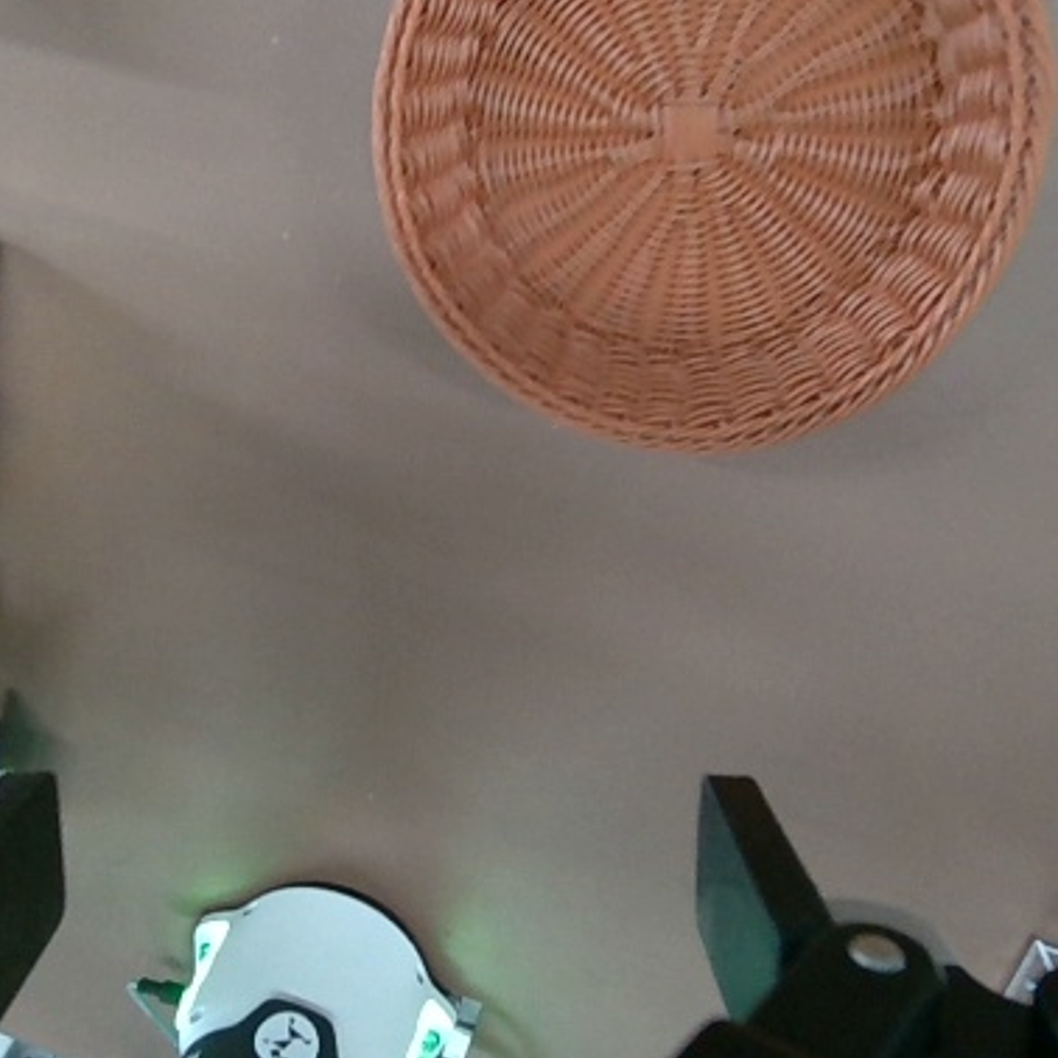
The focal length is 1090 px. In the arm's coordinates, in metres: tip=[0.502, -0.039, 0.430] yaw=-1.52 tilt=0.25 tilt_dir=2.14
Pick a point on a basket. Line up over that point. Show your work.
Basket: pixel (717, 107)
Where the gripper would land: (618, 316)
Error right in the picture ≈ 0.045 m
Error up in the picture ≈ 0.102 m
Picture right, in the arm's axes = (cos(yaw), sin(yaw)) = (cos(-1.52), sin(-1.52)) = (0.051, -0.999)
Picture up, in the arm's axes = (-sin(yaw), cos(yaw)) = (0.999, 0.051)
Move = error right × picture right + error up × picture up = 0.045 × (0.051, -0.999) + 0.102 × (0.999, 0.051) = (0.104, -0.040) m
Goal = tip + move = (0.502, -0.039) + (0.104, -0.040) = (0.606, -0.079) m
Length of the move = √(0.104² + (-0.040)²) = 0.111 m
Lined up before moving (within 0.02 m)? 0.111 ≥ 0.02, so no
